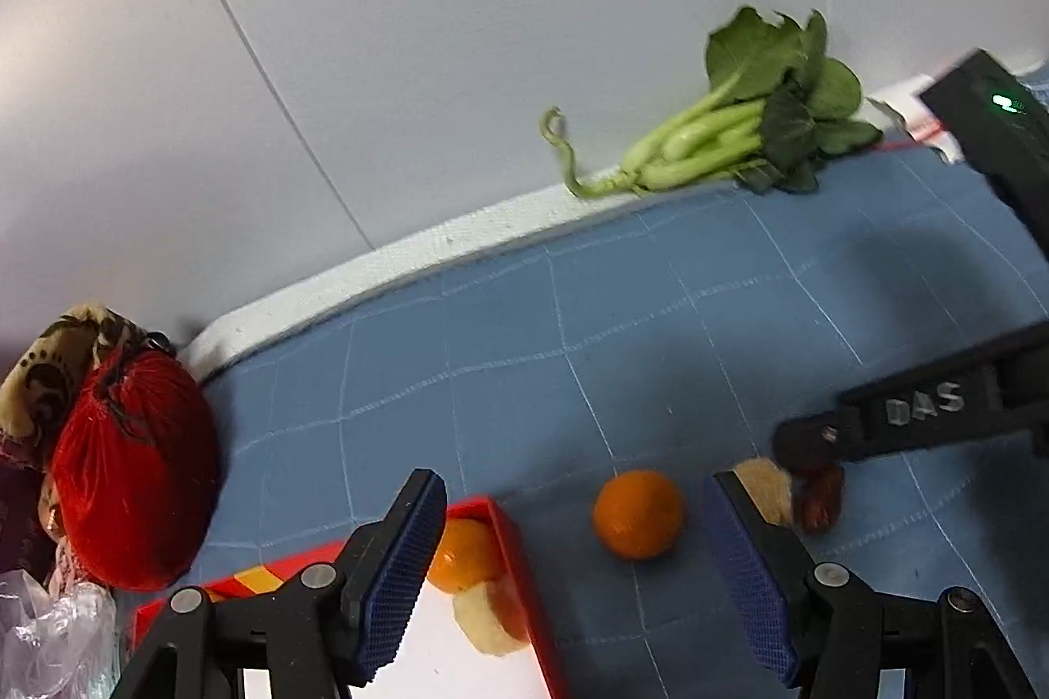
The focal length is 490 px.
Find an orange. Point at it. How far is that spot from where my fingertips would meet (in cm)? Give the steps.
Where the fingertips would meet: pixel (569, 478), depth ≈ 13.1 cm
Orange: pixel (639, 509), depth ≈ 16.8 cm
Ahead = object depth - fingertip depth = 16.8 - 13.1 = 3.7 cm
Right of the fingertips ≈ 2.5 cm
Down from the fingertips ≈ 2.2 cm
Distance = √(ahead² + right² + down²) = √(3.7² + 2.5² + 2.2²) = 5.0 cm
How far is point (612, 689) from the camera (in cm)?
14.9
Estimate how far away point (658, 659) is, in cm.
15.3
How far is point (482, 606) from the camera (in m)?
0.151
